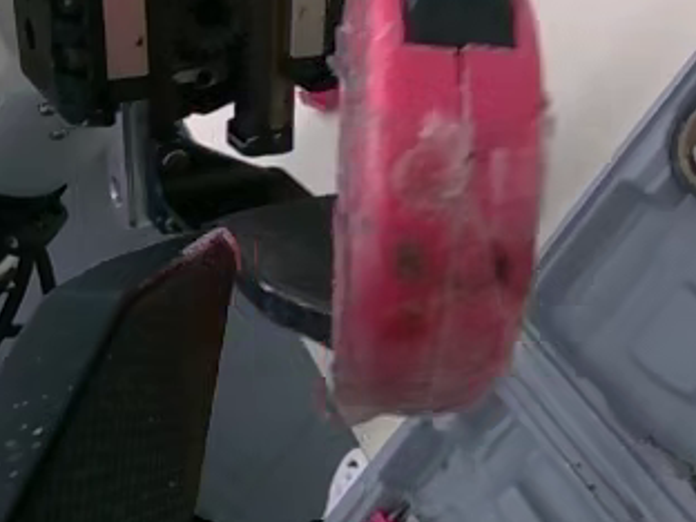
Question: Depth estimate for pixel (x=460, y=478), please.
1. 0.290 m 2. 0.513 m
Answer: 1

Question: Compute the depth of pixel (x=219, y=201) in camera coordinates.
1. 0.180 m 2. 0.895 m 3. 0.307 m 4. 0.524 m
Answer: 1

Question: What depth does the camera see pixel (x=170, y=186) at?
1. 0.178 m 2. 0.775 m 3. 0.086 m 4. 0.372 m
Answer: 1

Question: Let me know the depth of pixel (x=391, y=34).
1. 0.085 m 2. 0.040 m 3. 0.177 m 4. 0.019 m
Answer: 1

